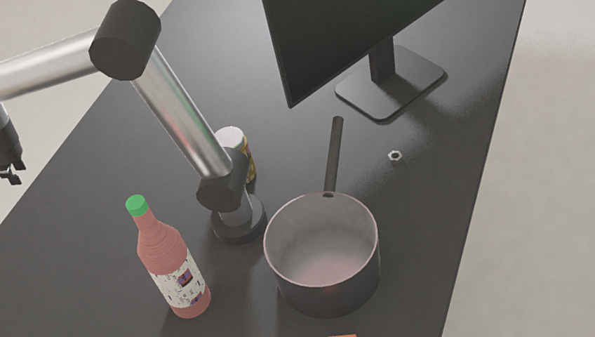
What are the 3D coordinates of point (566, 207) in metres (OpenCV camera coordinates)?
(0.957, 0.138, 2.328)

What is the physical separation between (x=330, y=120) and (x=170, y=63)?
1.635ft

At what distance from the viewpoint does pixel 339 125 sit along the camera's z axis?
1266 millimetres

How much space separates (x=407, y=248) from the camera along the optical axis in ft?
4.018

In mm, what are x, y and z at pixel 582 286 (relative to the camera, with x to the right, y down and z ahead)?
(924, 383, 2122)

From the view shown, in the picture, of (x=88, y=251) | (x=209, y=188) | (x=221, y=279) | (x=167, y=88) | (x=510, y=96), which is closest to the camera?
(x=167, y=88)

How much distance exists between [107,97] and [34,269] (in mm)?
509

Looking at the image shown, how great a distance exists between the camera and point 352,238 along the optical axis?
125.5cm

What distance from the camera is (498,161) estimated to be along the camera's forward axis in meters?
2.515

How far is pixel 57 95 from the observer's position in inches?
127.73

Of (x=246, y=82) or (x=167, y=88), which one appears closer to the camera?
(x=167, y=88)

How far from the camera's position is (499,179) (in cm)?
245.7

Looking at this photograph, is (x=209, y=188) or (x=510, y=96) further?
(x=510, y=96)

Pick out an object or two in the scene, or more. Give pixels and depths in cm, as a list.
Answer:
- monitor (343, 41): 133.5 cm
- pot (325, 247): 125.2 cm

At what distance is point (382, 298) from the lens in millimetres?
1165

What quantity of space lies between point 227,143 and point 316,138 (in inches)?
8.89

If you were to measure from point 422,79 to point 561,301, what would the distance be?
1.036 meters

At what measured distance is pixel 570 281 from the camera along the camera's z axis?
2.142 meters
